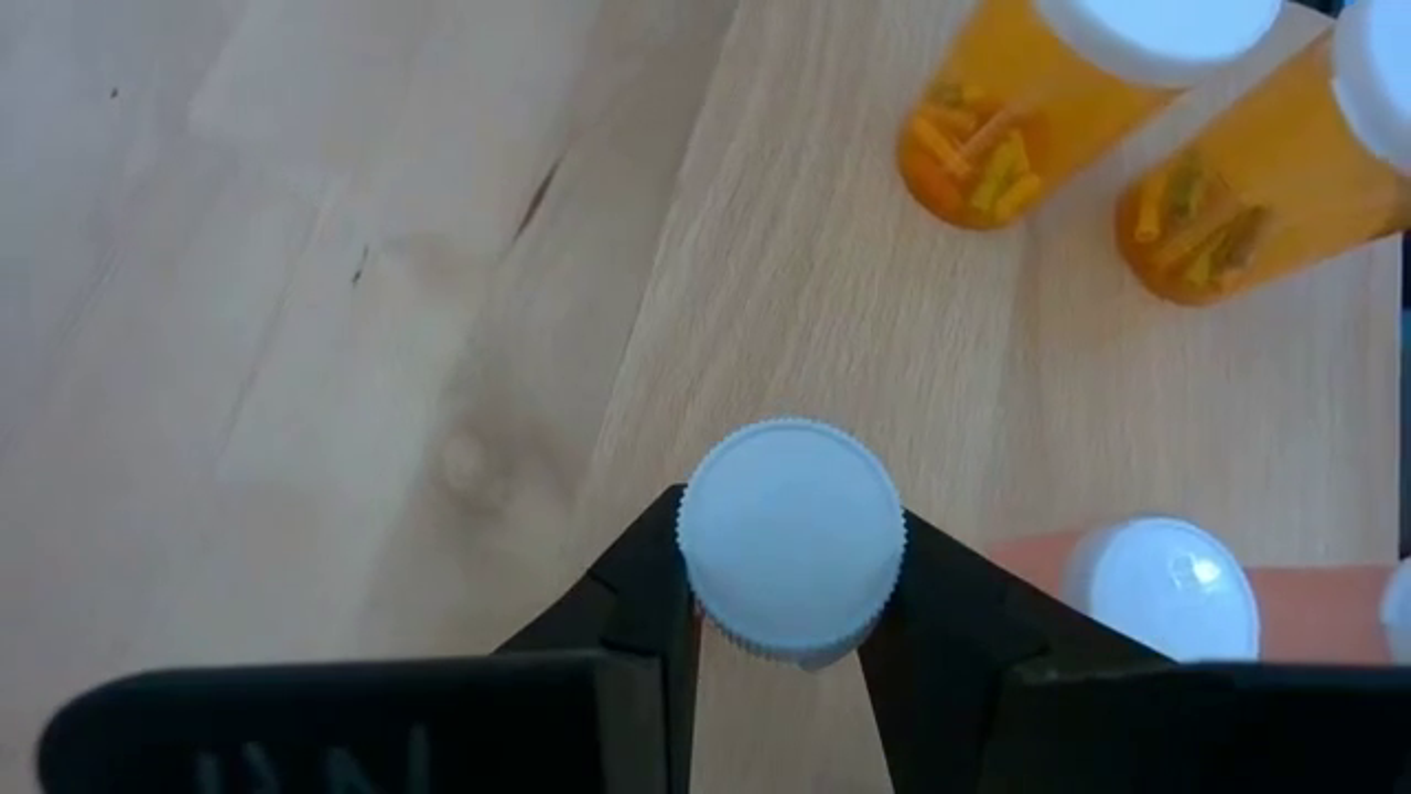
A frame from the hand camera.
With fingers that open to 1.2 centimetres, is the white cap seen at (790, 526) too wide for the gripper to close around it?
yes
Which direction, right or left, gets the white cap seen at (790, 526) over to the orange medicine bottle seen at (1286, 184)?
right
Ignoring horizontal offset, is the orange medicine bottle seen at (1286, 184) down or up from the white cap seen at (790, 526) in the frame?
up
